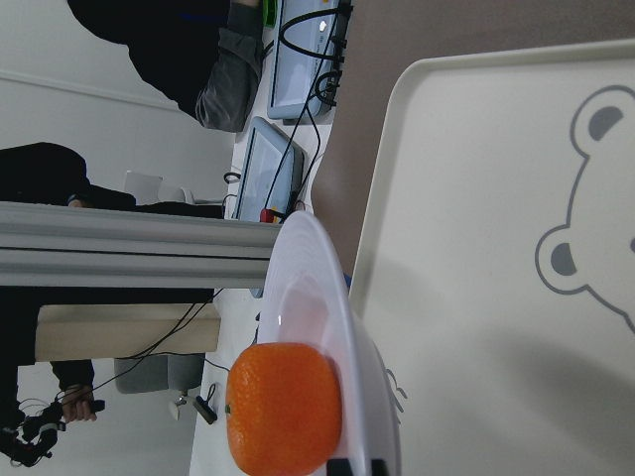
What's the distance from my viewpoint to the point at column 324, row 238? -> It's 7.3 inches away.
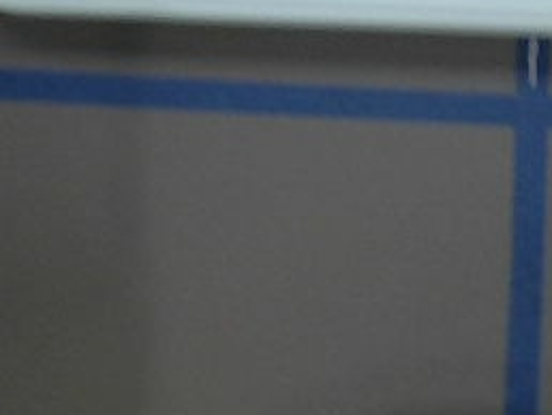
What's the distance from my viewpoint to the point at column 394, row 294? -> It's 11.4 inches away.
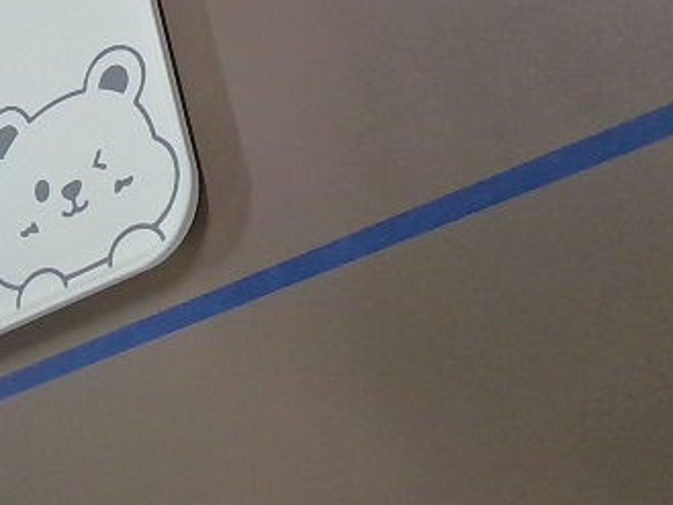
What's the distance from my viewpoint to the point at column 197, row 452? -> It's 15.0 inches away.
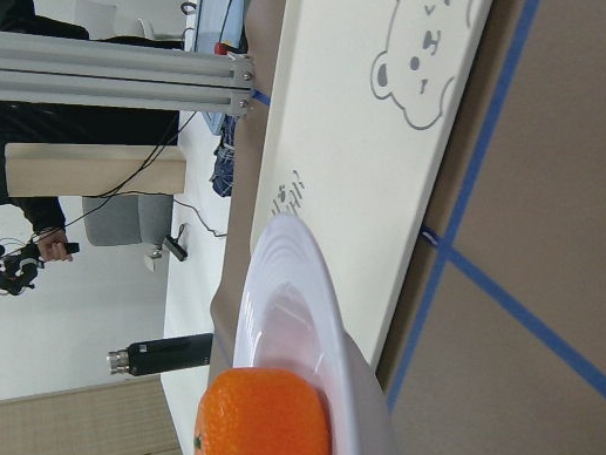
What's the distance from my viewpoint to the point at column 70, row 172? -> It's 49.3 inches away.
